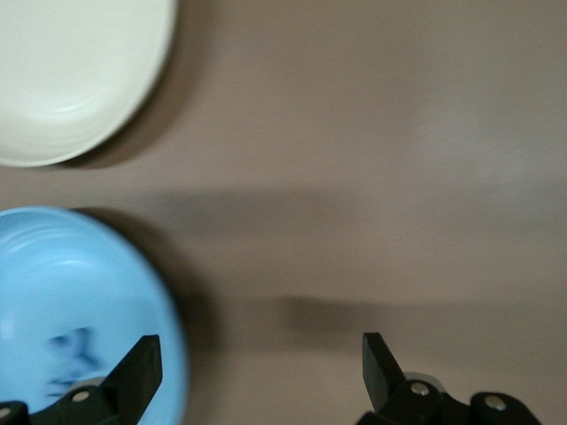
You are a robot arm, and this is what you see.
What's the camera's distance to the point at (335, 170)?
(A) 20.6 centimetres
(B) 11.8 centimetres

A

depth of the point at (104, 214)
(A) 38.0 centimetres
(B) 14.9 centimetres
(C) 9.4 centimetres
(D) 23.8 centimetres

D

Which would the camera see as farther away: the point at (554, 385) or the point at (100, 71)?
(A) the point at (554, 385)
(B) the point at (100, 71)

B

